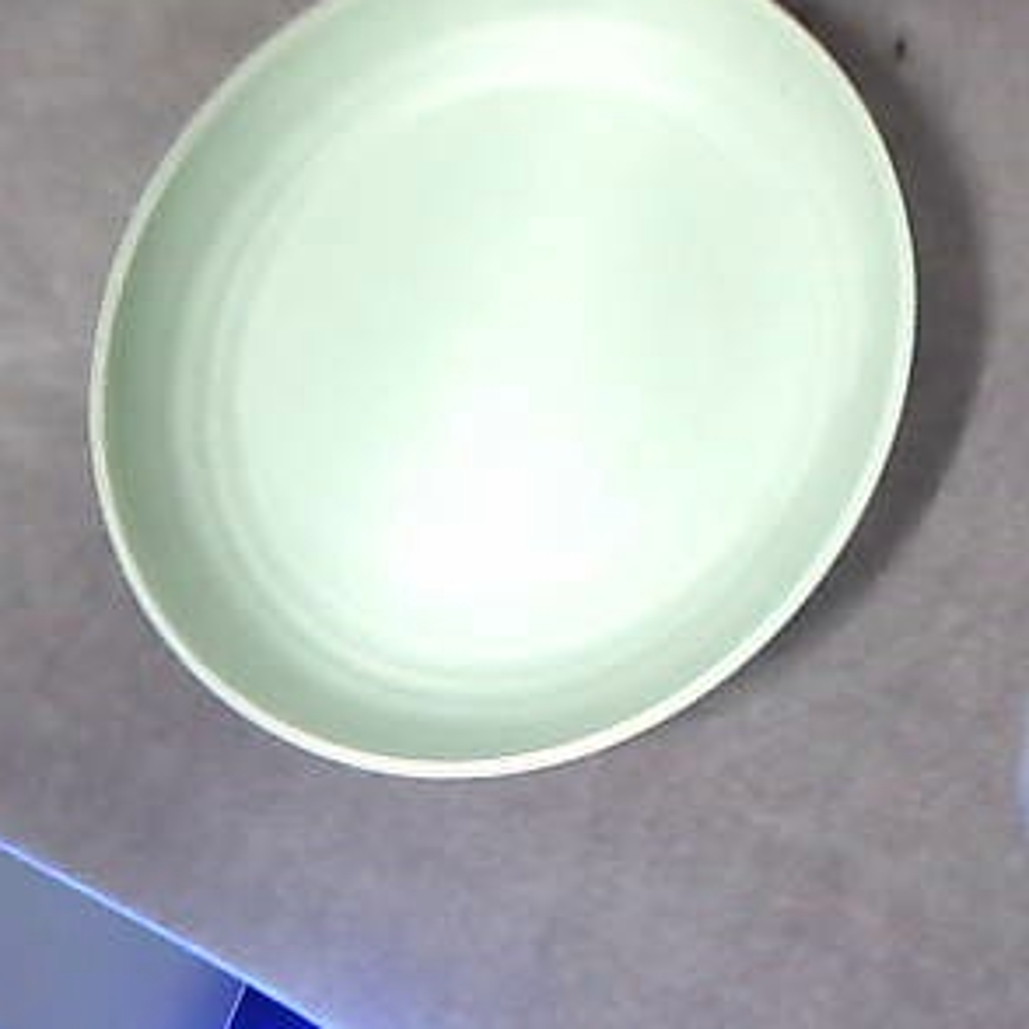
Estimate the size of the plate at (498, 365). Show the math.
Real size ≈ 20.0 cm
Edges: (190, 666), (814, 43)
Size in pixels = sqrt((814 - 190)^2 + (666 - 43)^2) = 882 px
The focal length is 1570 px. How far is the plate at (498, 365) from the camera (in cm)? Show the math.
Distance = focal length * real size / size in pixels = 1570 * 20.0 / 882 = 35.6 cm
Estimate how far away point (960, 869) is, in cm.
31.6
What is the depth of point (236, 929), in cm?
37.1
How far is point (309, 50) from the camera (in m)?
0.396
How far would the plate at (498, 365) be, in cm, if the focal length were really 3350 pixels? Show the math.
Distance = focal length * real size / size in pixels = 3350 * 20.0 / 882 = 76.0 cm
